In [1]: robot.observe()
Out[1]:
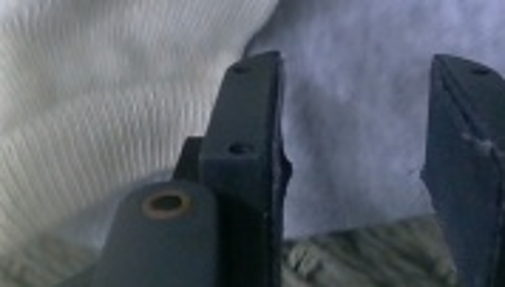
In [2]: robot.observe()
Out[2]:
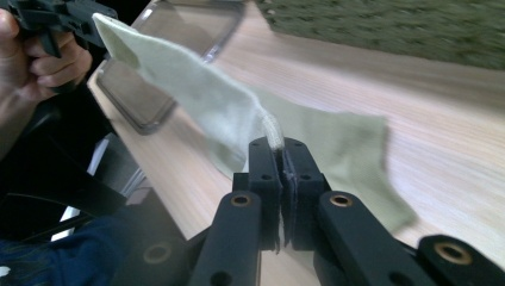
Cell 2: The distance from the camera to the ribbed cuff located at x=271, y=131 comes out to 11.3cm.
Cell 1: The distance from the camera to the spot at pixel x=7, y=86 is 9.5cm.
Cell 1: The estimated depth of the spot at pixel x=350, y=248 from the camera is 12.2cm.
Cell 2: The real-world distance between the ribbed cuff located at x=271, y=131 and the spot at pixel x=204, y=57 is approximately 22.8cm.
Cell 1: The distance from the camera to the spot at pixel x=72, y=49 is 9.7cm.
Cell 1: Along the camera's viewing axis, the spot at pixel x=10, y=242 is 10.4cm out.
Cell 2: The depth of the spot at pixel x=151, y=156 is 28.1cm.
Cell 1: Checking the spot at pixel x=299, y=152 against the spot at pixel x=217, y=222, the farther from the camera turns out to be the spot at pixel x=299, y=152.
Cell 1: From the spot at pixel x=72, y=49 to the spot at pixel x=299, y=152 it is 4.6cm.
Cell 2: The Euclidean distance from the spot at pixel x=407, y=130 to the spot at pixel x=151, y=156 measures 24.0cm.
